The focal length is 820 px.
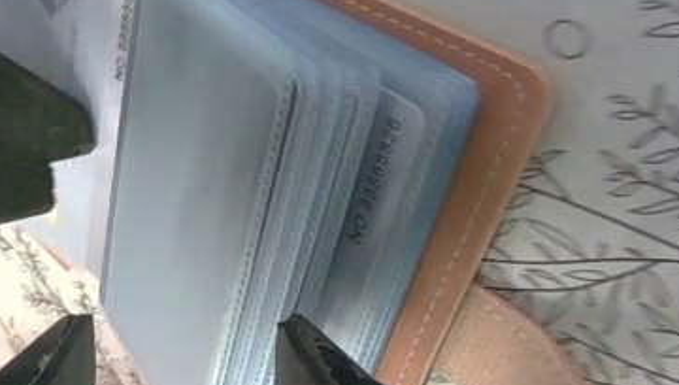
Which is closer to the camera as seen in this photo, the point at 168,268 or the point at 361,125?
the point at 361,125

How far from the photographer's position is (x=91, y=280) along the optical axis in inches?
8.86

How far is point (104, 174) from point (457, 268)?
88mm

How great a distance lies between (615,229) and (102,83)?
0.109 meters

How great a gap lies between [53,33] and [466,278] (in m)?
0.110

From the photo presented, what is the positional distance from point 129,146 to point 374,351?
0.068m

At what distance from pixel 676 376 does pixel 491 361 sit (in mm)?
30

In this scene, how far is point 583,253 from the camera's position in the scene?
14.2 centimetres

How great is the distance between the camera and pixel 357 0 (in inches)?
5.87

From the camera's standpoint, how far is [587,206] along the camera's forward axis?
0.139 metres

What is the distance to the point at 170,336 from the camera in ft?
0.548

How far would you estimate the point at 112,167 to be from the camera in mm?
185

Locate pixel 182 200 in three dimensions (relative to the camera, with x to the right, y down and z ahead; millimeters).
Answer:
(-31, 2, 159)

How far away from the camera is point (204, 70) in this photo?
0.487 feet

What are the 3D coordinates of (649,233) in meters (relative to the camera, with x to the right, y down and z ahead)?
(0.046, 0.006, 0.134)

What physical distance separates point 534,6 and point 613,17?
0.012 meters

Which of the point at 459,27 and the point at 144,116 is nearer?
the point at 459,27

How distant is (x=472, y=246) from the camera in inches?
5.90

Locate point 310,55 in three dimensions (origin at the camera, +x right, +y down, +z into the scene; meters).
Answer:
(-0.005, -0.022, 0.135)

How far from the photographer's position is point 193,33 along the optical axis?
15.0cm
